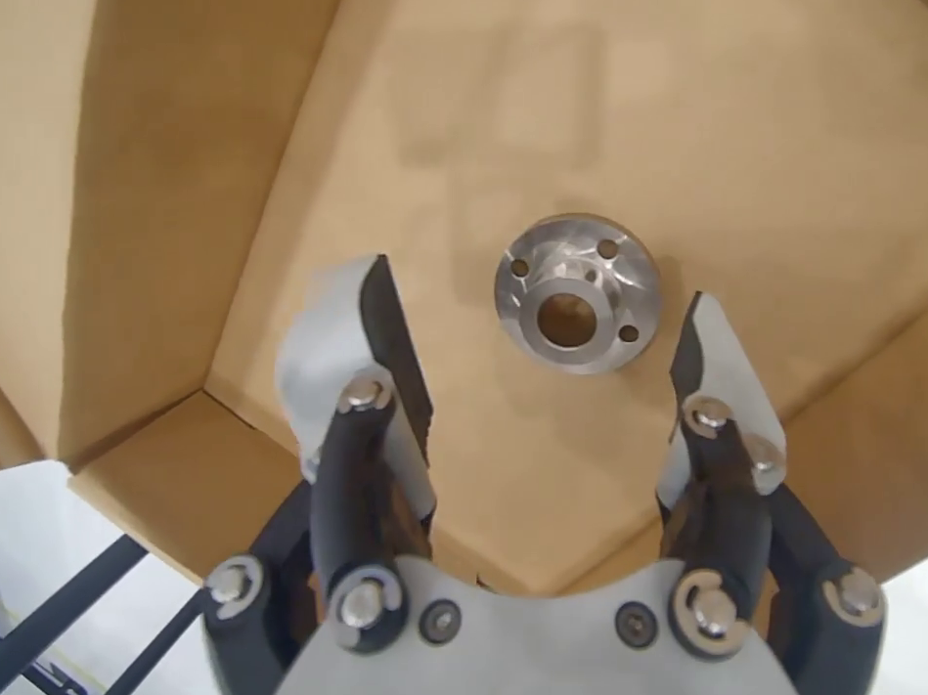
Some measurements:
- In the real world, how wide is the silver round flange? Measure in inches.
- 2.0 in
